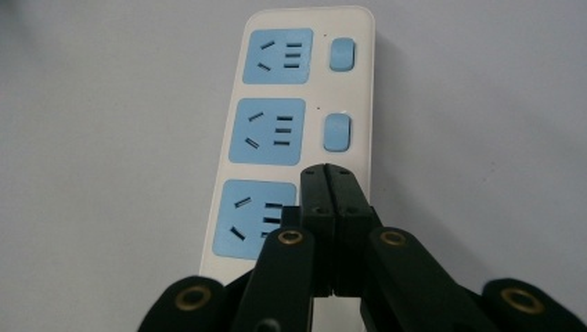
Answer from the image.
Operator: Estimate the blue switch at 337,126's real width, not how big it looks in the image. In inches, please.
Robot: 0.4
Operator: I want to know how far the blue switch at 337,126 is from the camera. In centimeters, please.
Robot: 13.5
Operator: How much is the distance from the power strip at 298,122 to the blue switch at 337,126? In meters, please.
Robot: 0.018
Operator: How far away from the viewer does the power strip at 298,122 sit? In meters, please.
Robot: 0.140
